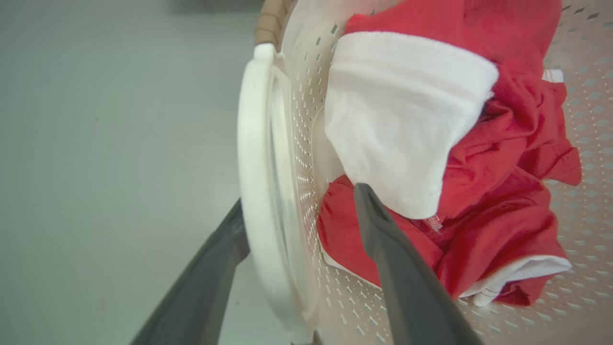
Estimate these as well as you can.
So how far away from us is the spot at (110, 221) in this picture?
about 25.5 cm
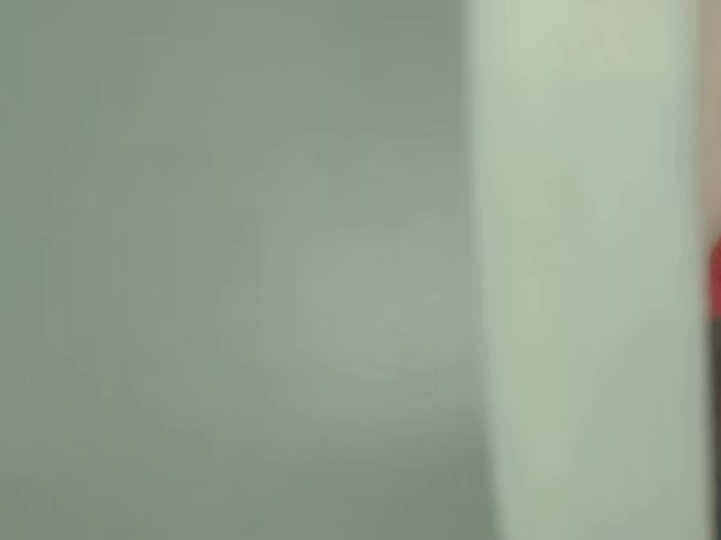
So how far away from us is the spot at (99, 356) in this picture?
about 27.4 cm
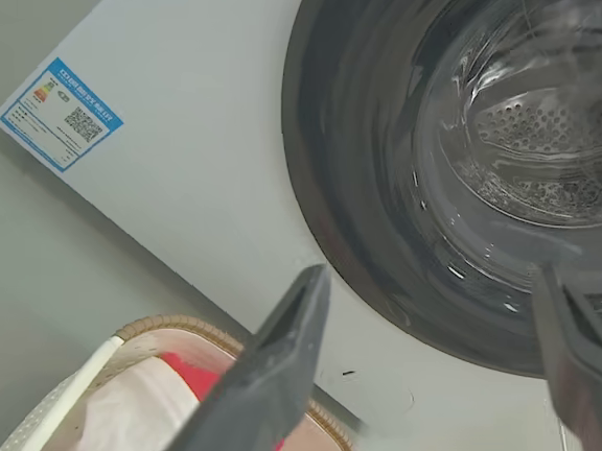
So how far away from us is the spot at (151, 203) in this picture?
about 56.6 cm
